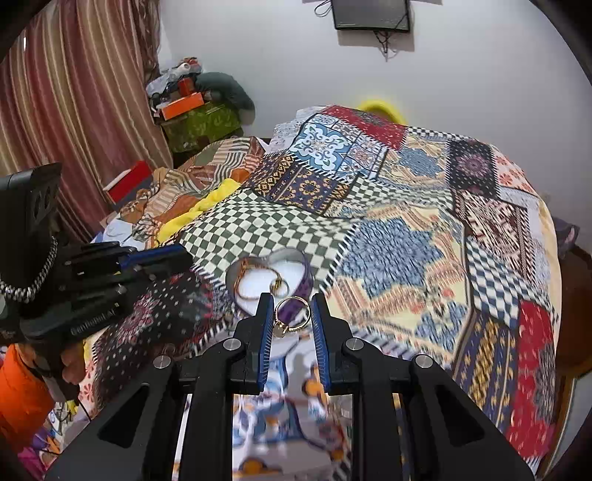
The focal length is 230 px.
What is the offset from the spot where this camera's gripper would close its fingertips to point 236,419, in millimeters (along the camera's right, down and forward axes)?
(-44, 106, 14)

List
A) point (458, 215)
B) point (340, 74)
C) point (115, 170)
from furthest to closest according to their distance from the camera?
1. point (115, 170)
2. point (340, 74)
3. point (458, 215)

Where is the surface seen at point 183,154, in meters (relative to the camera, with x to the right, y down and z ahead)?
(-0.807, -0.696, 1.533)

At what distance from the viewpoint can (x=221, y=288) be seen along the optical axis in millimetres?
298

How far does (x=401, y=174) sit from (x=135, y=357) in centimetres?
61.2

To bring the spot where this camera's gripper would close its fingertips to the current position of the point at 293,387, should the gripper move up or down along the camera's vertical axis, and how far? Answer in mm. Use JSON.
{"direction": "down", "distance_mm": 82}

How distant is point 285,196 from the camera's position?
1.453 ft

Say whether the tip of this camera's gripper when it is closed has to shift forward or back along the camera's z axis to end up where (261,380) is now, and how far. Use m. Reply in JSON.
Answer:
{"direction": "back", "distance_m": 0.063}

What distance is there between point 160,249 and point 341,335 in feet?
0.503

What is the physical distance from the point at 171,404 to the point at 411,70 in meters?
1.382

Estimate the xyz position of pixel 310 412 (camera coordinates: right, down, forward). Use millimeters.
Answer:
(17, 133, 145)

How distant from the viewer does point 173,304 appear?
0.909ft

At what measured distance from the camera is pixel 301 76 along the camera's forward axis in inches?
44.31

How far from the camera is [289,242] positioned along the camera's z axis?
1.053 ft

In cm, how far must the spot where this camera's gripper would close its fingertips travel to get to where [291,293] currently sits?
10.7

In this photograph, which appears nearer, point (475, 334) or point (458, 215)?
point (475, 334)

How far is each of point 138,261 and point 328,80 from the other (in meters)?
1.393

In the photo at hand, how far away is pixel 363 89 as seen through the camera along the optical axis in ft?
3.356

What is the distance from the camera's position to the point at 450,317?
17.5cm

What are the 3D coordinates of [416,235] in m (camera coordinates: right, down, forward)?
(0.175, -0.013, 0.277)

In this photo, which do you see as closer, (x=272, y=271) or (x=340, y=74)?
(x=272, y=271)

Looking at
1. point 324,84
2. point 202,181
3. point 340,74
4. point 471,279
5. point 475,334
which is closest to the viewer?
point 475,334

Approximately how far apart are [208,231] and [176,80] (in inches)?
57.08

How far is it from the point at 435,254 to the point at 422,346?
0.382ft

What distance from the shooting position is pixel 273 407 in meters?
0.151

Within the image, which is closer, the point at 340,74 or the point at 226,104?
the point at 340,74

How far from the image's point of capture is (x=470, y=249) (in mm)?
259
